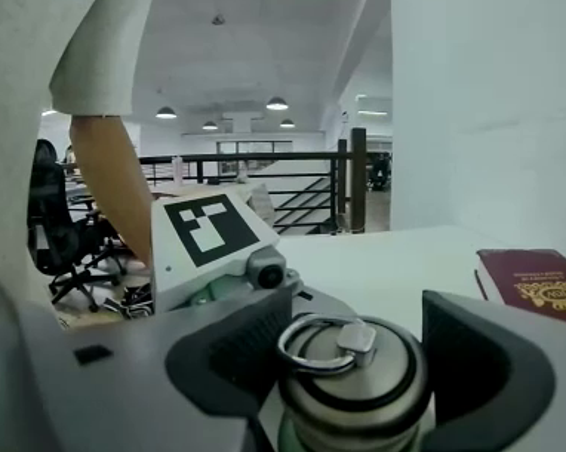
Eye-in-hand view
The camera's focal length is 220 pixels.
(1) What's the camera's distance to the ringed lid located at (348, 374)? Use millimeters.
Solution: About 79 millimeters from the camera.
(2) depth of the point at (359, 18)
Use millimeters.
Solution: Roughly 1288 millimeters.
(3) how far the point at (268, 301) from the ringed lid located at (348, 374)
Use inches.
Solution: 1.9 inches or so.
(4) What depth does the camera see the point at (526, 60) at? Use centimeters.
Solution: 18.6 centimeters, roughly.
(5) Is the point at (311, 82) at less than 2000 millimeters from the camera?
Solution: Nope.
